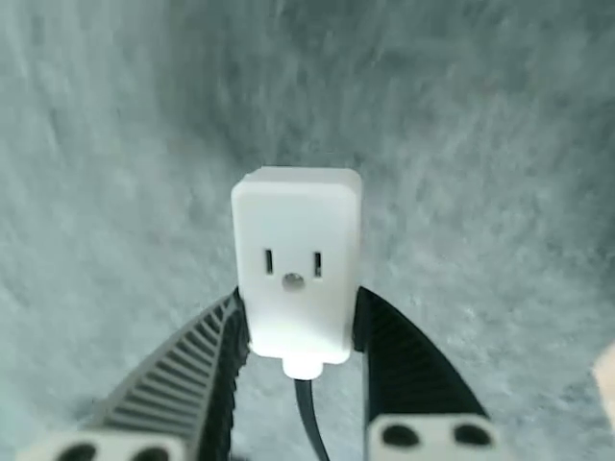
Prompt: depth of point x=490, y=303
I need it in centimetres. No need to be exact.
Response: 17 cm.

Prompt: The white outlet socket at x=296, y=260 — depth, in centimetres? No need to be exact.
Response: 11 cm.

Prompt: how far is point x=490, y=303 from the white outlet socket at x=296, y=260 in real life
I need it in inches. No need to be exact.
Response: 4 in.

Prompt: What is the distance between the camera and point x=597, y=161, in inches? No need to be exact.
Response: 6 in.

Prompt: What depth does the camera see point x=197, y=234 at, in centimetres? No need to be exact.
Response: 18 cm.

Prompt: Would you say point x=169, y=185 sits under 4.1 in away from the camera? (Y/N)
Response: N.

